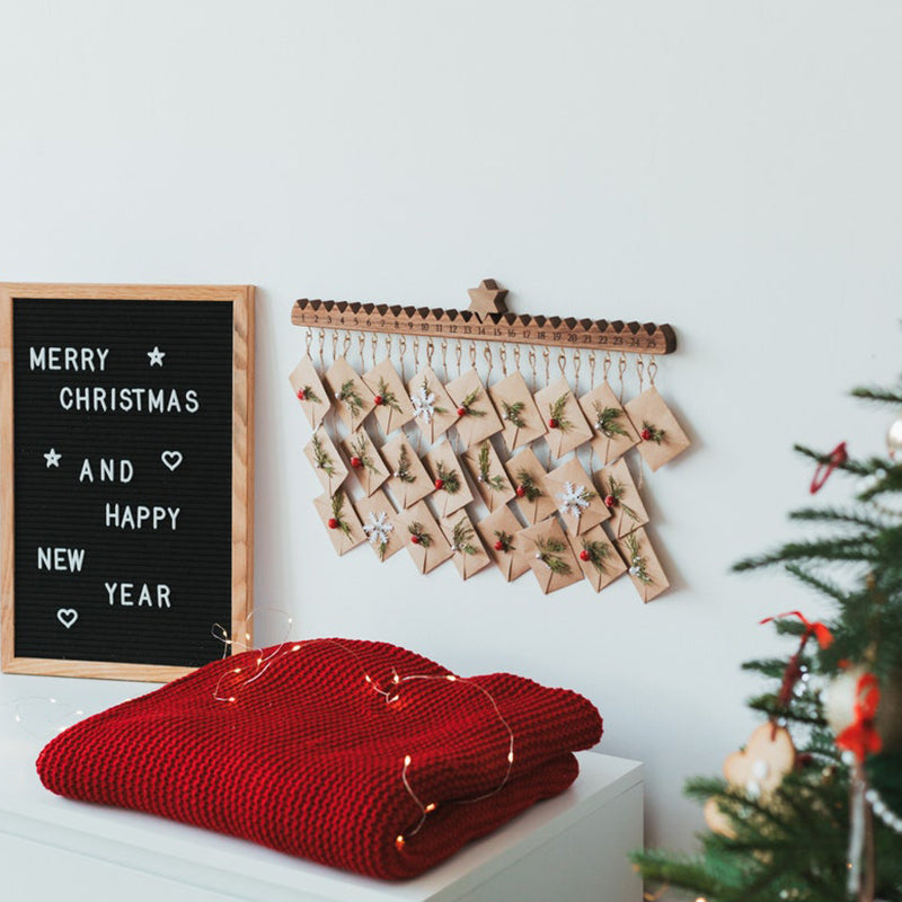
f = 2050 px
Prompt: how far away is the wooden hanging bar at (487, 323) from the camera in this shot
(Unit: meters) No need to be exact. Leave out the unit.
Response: 2.18

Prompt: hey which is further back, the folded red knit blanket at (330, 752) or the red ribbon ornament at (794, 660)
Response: folded red knit blanket

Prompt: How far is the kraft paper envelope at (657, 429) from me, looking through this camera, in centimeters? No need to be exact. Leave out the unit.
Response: 210

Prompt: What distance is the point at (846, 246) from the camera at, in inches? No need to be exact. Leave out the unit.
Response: 79

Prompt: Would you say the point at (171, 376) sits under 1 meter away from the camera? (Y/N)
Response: N

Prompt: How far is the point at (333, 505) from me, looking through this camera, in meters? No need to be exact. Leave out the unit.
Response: 2.32

